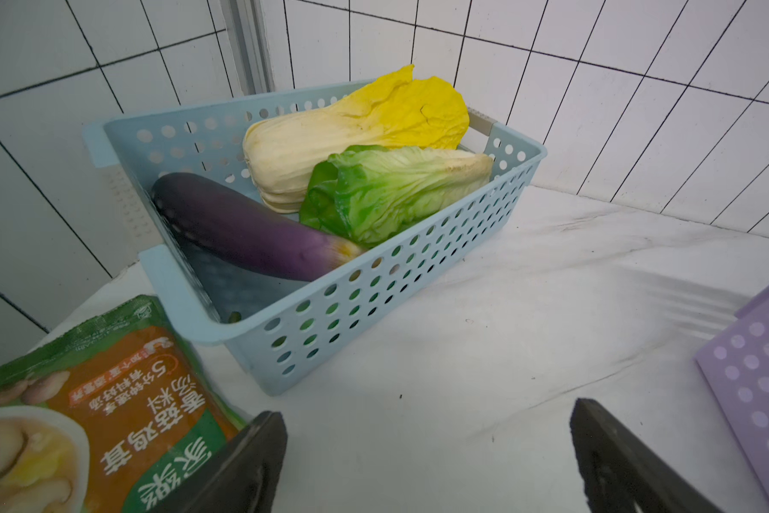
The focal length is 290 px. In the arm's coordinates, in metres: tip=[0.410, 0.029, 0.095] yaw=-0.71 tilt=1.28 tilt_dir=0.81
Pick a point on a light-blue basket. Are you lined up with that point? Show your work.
Light-blue basket: at (342, 310)
Going straight down, the gripper lands at: (386, 479)
Offset right in the picture: about -0.032 m
Offset up in the picture: about 0.062 m
Picture right, in the arm's axes = (cos(yaw), sin(yaw)) = (cos(-0.71), sin(-0.71)) = (0.758, -0.652)
Picture up, in the arm's axes = (-sin(yaw), cos(yaw)) = (0.652, 0.758)
Move = offset right * picture right + offset up * picture up = -0.032 * (0.758, -0.652) + 0.062 * (0.652, 0.758) = (0.016, 0.068) m
Goal = tip + move = (0.410, 0.029) + (0.016, 0.068) = (0.426, 0.097) m
Distance to move = sqrt(0.016^2 + 0.068^2) = 0.070 m
Lined up (within 0.02 m)? 0.070 >= 0.02, so no
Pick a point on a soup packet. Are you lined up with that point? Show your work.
Soup packet: at (98, 400)
Going straight down, the gripper lands at: (386, 479)
Offset right in the picture: about -0.145 m
Offset up in the picture: about 0.024 m
Picture right, in the arm's axes = (cos(yaw), sin(yaw)) = (cos(-0.71), sin(-0.71)) = (0.758, -0.652)
Picture up, in the arm's axes = (-sin(yaw), cos(yaw)) = (0.652, 0.758)
Move = offset right * picture right + offset up * picture up = -0.145 * (0.758, -0.652) + 0.024 * (0.652, 0.758) = (-0.094, 0.113) m
Goal = tip + move = (0.410, 0.029) + (-0.094, 0.113) = (0.316, 0.142) m
Distance to move = sqrt((-0.094)^2 + 0.113^2) = 0.147 m
Lined up (within 0.02 m)? 0.147 >= 0.02, so no
